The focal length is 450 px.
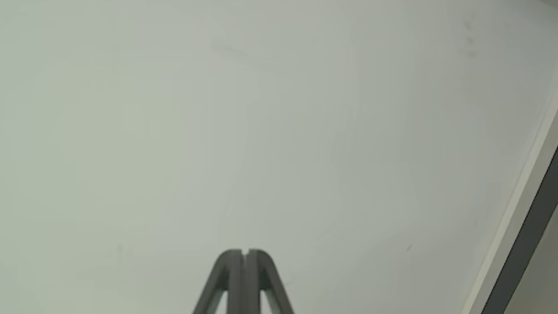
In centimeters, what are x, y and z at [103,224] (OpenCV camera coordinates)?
(-23.6, 8.8, 57.8)

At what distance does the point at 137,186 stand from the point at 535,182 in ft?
1.760

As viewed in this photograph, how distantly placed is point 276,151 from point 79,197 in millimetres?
261

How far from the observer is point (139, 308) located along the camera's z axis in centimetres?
63.3

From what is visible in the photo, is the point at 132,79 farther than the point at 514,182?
No

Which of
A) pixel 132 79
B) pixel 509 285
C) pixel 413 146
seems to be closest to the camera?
pixel 132 79

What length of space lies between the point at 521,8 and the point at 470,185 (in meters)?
0.221

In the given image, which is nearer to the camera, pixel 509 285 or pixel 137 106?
pixel 137 106

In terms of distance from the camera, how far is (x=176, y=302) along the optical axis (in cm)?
63.5

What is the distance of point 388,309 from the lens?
2.266ft

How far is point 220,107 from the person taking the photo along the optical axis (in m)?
0.547

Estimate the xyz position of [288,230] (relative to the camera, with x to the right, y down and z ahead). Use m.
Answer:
(0.011, 0.102, 0.618)

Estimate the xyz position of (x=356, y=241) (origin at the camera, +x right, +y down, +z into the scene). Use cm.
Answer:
(11.0, 12.1, 63.9)

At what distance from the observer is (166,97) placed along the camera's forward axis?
53.5 cm

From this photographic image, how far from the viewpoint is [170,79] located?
0.528m

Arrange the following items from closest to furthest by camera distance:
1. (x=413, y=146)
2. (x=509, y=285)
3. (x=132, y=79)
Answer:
(x=132, y=79)
(x=413, y=146)
(x=509, y=285)

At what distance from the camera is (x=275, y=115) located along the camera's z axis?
559 mm

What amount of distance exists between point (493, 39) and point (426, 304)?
39.2 cm

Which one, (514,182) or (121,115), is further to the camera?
(514,182)

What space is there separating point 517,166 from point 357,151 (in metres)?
0.229

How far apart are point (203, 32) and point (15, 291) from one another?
0.448m

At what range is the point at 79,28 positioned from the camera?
0.496 meters

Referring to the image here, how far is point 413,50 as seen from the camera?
55.5cm
